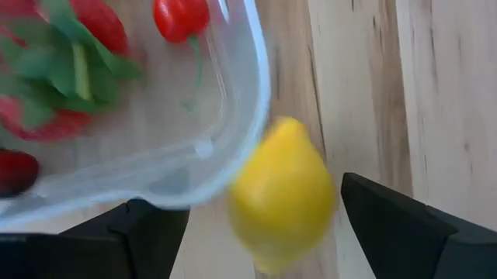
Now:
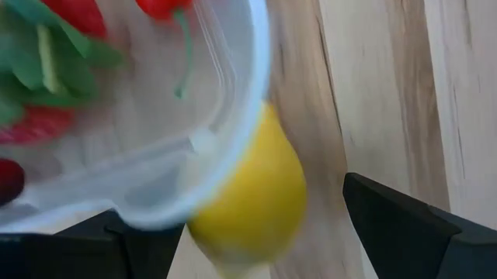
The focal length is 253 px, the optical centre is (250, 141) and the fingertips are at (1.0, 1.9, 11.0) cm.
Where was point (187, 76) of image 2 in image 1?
[195, 94]
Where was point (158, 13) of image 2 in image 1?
[175, 38]
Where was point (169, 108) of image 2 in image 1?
[176, 118]
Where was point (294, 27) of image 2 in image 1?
[289, 56]
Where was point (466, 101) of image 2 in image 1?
[431, 127]
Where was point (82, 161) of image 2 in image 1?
[95, 159]
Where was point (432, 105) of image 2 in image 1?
[403, 130]
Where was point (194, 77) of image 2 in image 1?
[201, 94]
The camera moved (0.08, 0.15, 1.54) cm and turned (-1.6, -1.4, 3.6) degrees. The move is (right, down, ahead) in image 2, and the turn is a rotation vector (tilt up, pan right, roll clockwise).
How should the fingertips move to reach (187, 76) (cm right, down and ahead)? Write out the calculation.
Same point in image 1: (195, 94)
Lens distortion: small, but the shift is too small to rely on once the turn is undone
Depth ~ 10.2 cm
Right of the camera = (x - centre x) * depth / focal length = (187 - 250) * 10.2 / 253 = -2.5 cm
Down from the camera = (y - centre y) * depth / focal length = (76 - 141) * 10.2 / 253 = -2.6 cm
Offset = (right, down, depth) - fingertips = (-2.5, -2.6, 10.2) - (1.0, 1.9, 11.0) = (-3.5, -4.5, -0.8) cm
Is that point where the fingertips would close? no
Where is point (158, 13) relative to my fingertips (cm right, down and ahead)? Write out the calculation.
Same point in image 1: (175, 38)
Lens distortion: small
Corrected for the turn = (175, 38) rotated by (1.6, 1.4, -3.6) degrees = (174, 35)
Disparity in y = 35 - 13 = 22 px
Pixels from centre = 35 - 141 = -106 px
Depth = (focal length * move down - pixels from centre * move ahead) / disparity = (253 * 0.15 - (-106) * 1.54) / 22 = (37.95 - (-163.24)) / 22 = 201.19 / 22 = 9.1 cm
Right of the camera = (x - centre x) * depth / focal length = (158 - 250) * 9.1 / 253 = -3.3 cm
Down from the camera = (y - centre y) * depth / focal length = (13 - 141) * 9.1 / 253 = -4.6 cm
Offset = (right, down, depth) - fingertips = (-3.3, -4.6, 9.1) - (1.0, 1.9, 11.0) = (-4.3, -6.5, -1.9) cm
Is that point where the fingertips would close? no
